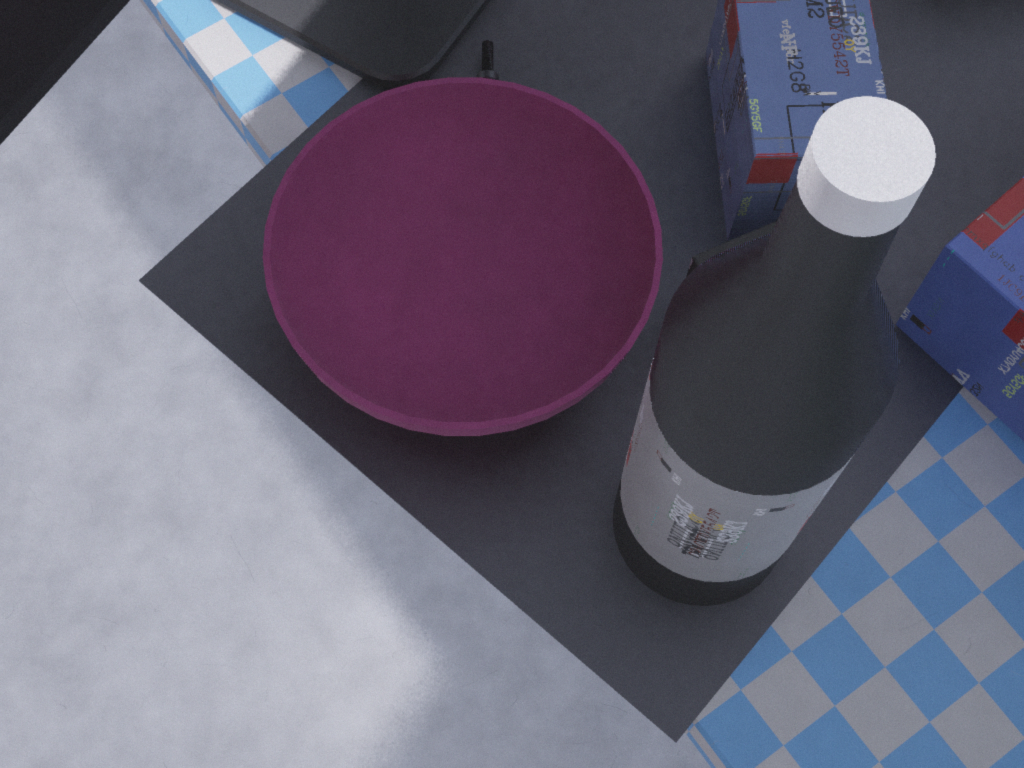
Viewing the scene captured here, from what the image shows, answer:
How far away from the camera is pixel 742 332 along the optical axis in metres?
0.403

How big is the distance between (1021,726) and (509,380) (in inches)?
10.41

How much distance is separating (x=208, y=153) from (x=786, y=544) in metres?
1.107

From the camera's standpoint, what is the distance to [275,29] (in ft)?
2.320

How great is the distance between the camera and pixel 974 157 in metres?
0.689

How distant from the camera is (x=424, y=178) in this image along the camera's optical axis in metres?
0.657

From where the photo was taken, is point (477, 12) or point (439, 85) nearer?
point (439, 85)

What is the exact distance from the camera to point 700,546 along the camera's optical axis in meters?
0.522

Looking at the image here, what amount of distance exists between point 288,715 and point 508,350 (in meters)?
0.739

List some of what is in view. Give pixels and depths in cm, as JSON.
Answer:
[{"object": "bottle", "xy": [772, 367], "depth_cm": 40.3}, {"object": "bowl", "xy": [462, 255], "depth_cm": 65.8}]

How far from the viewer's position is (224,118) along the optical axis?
5.005 feet

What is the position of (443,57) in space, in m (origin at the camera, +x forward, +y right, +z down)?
(0.700, -0.035, -0.165)

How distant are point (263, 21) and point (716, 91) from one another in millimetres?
233

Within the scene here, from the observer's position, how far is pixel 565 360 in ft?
2.057

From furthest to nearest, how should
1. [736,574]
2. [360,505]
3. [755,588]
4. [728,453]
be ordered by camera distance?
1. [360,505]
2. [755,588]
3. [736,574]
4. [728,453]

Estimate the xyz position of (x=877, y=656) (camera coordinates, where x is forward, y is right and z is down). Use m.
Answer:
(0.591, 0.156, 0.117)

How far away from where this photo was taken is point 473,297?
649mm

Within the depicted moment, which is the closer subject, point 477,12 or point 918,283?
point 918,283
